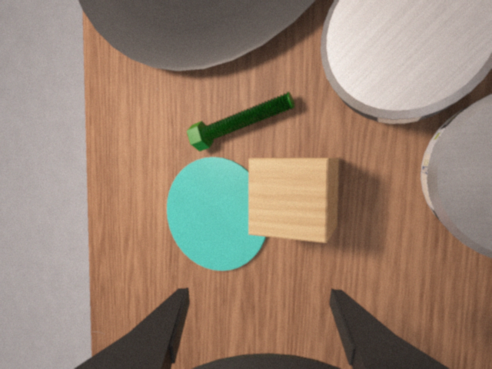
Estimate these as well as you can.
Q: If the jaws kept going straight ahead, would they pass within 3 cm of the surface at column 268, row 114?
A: nope
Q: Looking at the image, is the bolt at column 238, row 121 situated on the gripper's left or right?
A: left
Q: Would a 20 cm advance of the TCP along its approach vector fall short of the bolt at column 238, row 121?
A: nope
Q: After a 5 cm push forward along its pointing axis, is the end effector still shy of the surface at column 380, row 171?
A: yep
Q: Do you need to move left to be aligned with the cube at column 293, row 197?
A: nope
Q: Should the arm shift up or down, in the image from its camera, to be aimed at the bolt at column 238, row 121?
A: up
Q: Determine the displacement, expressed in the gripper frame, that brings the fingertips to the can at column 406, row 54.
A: right by 7.4 cm / up by 9.0 cm / forward by 7.0 cm
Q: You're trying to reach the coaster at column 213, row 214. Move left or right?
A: left
